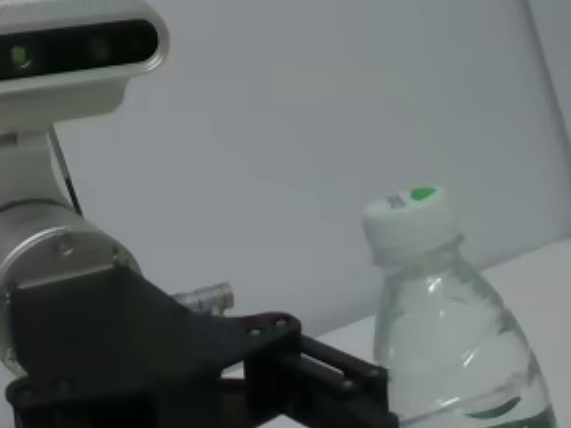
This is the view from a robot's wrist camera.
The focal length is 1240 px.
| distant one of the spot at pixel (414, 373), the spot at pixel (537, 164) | The spot at pixel (537, 164). |
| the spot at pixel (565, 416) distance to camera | 26 in. |
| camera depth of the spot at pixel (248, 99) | 35 in. |
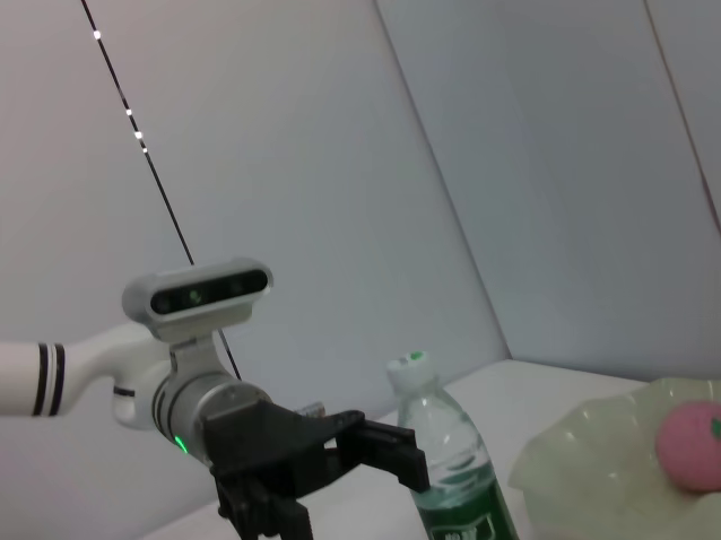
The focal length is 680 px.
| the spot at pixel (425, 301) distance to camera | 38 in. |
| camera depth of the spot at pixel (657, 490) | 21 in. |
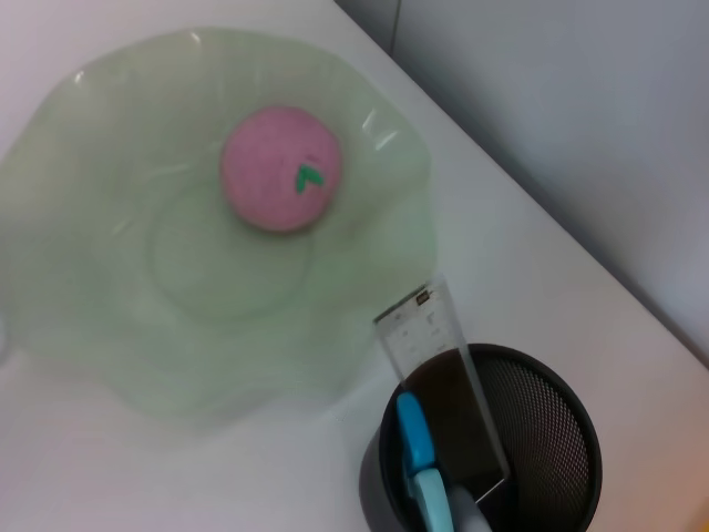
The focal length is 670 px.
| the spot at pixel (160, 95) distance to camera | 15 in. |
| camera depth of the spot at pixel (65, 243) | 14 in. |
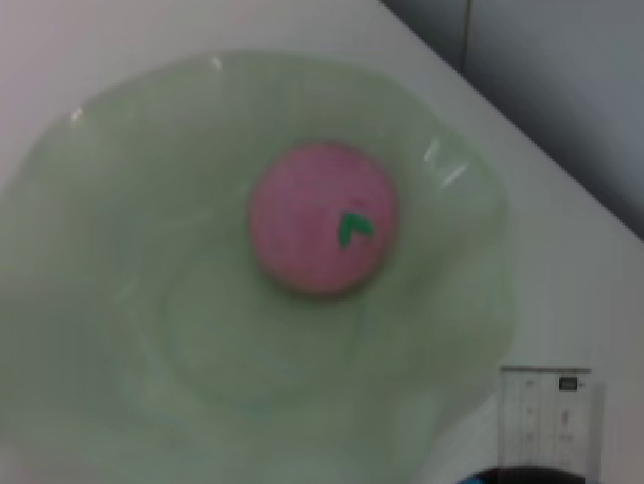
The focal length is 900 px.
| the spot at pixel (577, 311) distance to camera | 16 in. |
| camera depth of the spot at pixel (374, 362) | 16 in. |
